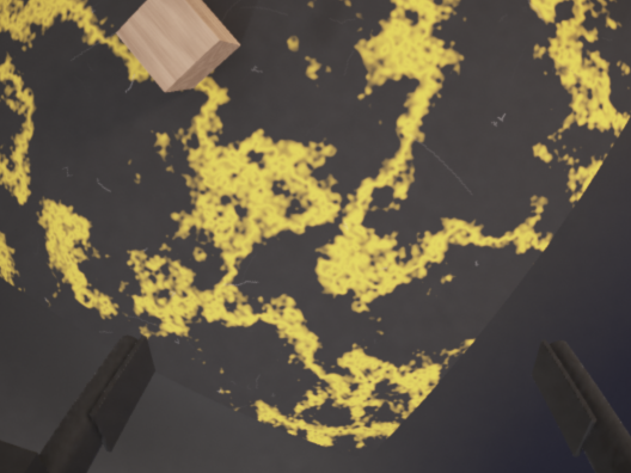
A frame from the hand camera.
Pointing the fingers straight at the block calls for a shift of 73 millimetres to the left and 83 millimetres up.
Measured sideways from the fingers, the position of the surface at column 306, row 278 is 23 millimetres to the left.
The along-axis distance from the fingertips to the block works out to 104 millimetres.
